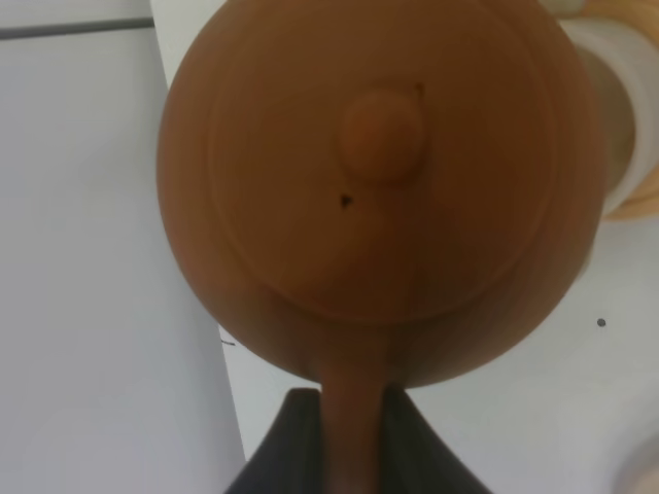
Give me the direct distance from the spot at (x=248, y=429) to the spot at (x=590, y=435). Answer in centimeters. About 16.8 centimeters.
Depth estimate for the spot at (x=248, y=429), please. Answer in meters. About 0.328 meters.
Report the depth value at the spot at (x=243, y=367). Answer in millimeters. About 316 millimeters.
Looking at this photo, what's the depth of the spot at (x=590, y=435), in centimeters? About 23.9 centimeters.
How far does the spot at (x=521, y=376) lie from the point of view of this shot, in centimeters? About 24.7 centimeters.
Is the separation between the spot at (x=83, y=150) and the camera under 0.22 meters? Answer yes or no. No.
